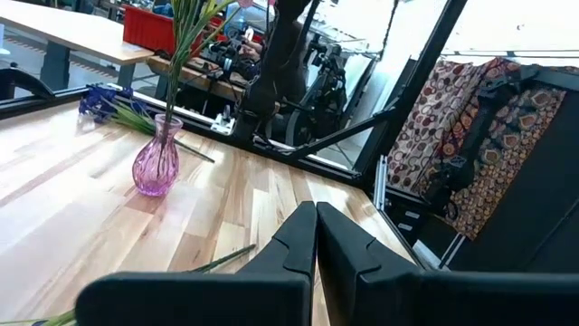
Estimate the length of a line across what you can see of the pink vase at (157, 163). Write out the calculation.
Physical span: about 11.6 cm
Opposite edges: (143, 194), (178, 120)
Span in pixels = sqrt((178 - 143)^2 + (194 - 120)^2) = 82 px
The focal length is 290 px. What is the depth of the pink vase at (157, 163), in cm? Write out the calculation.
Distance from the camera = focal length * physical span / span in pixels = 290 * 11.6 / 82 = 41.0 cm
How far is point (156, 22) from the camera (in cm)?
188.6
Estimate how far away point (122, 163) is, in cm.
47.5
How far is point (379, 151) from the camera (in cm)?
81.0
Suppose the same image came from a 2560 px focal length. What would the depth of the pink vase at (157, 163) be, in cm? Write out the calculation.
Distance from the camera = focal length * physical span / span in pixels = 2560 * 11.6 / 82 = 362.1 cm
